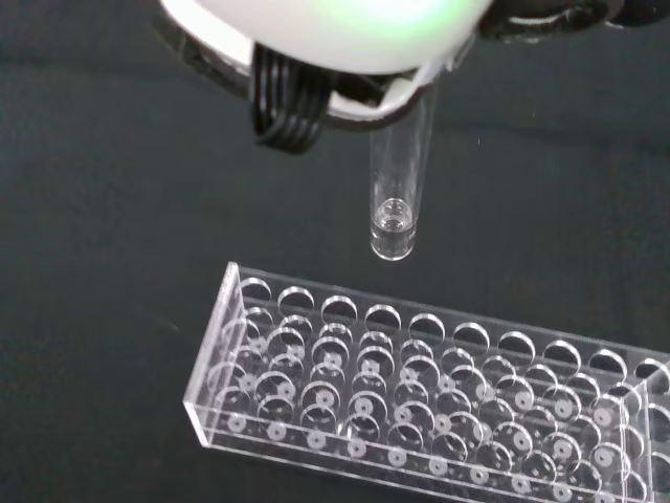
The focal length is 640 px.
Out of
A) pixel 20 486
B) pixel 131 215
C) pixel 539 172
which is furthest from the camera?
pixel 539 172

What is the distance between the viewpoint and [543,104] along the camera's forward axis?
53.7cm

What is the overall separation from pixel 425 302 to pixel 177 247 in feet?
0.57

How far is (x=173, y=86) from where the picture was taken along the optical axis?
52.1 cm

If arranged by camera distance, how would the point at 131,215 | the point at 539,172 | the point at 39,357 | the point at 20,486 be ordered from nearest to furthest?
the point at 20,486, the point at 39,357, the point at 131,215, the point at 539,172

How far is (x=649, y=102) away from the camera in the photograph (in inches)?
21.49

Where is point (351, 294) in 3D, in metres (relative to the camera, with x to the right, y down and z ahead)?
(0.009, 0.028, 0.425)

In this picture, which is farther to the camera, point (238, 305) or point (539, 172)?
point (539, 172)

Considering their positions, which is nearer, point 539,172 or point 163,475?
point 163,475

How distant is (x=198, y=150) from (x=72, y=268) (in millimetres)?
128

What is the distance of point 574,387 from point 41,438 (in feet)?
1.05

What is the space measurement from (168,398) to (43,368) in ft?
0.26

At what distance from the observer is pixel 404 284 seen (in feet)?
1.44

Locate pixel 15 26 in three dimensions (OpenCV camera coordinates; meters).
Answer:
(-0.272, -0.191, 0.544)

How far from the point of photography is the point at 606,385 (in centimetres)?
40.6

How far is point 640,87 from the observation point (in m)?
0.56

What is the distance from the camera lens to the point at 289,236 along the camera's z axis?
0.45 m

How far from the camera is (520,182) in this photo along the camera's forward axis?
0.49 m

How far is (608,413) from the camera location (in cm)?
39.8

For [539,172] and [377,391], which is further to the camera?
[539,172]

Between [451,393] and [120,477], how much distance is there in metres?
0.20

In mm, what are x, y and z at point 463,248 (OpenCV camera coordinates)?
(90, -3, 457)

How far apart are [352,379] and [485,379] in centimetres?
8.4
